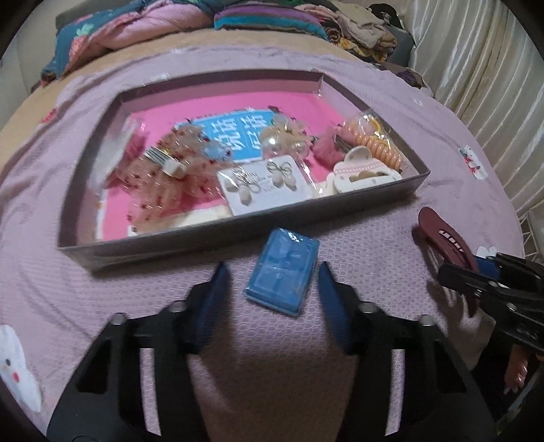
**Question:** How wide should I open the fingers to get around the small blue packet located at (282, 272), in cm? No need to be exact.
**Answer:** 3 centimetres wide.

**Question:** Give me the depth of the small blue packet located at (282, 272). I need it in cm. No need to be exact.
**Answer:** It's roughly 11 centimetres from the lens.

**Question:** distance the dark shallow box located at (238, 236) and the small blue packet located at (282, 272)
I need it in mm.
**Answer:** Somewhere around 34 millimetres.

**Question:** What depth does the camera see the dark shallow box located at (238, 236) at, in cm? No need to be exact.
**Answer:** Estimated at 12 centimetres.

